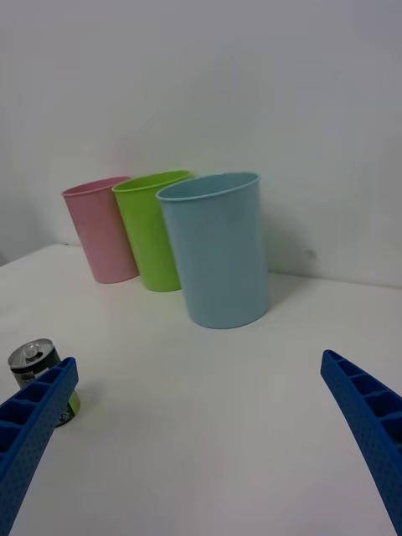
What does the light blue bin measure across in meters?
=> 0.146
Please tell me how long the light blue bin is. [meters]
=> 0.267
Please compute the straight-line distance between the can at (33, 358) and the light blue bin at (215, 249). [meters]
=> 0.272
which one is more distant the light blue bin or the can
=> light blue bin
